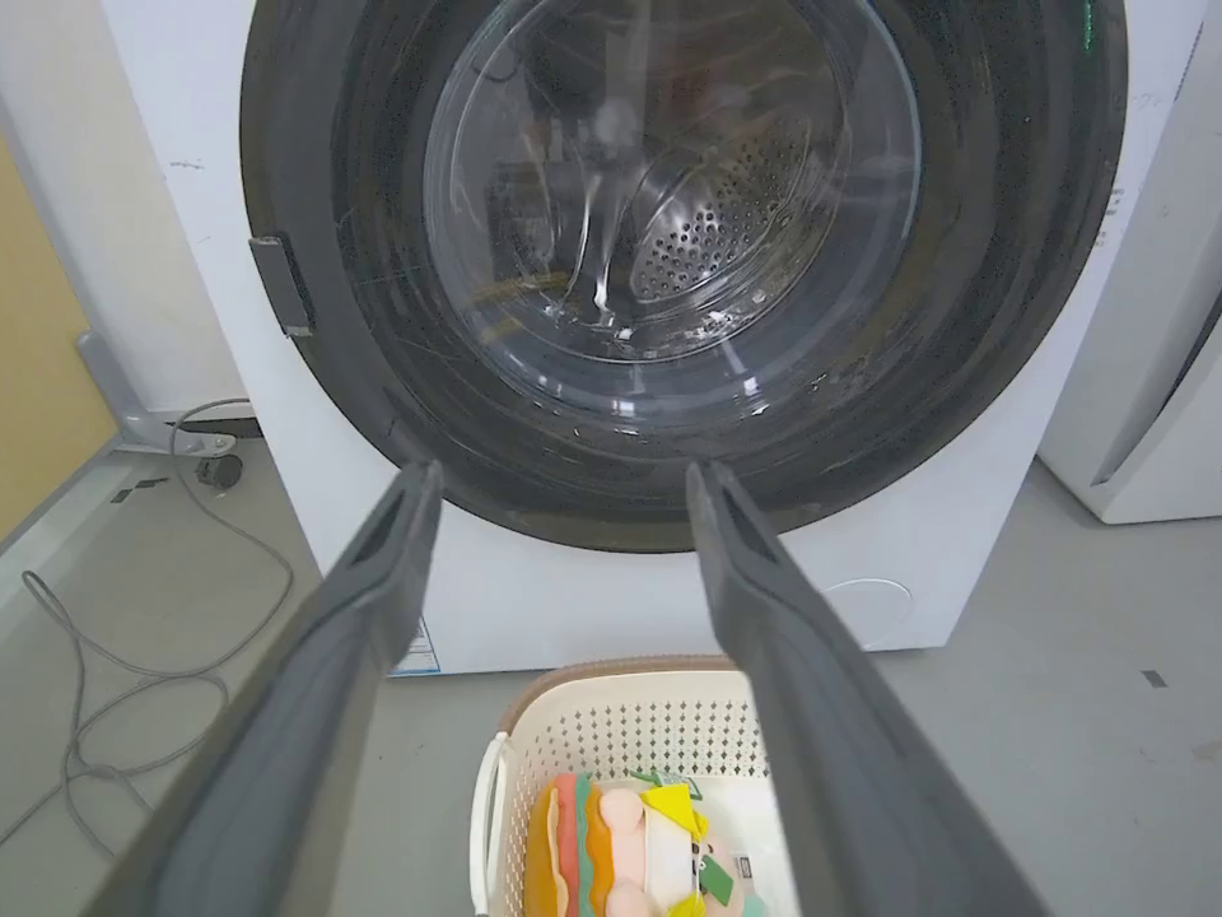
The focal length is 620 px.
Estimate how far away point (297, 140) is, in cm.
32.8
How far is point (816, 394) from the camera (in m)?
0.437
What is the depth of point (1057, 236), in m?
0.348
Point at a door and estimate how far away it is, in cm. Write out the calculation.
Location: (341, 191)
Edge pixels: (261, 277), (1080, 277)
Size in pixels = 1080 - 261 = 819 px
Real size: about 48.2 cm
Distance from the camera = focal length * real size / size in pixels = 620 * 48.2 / 819 = 36.5 cm
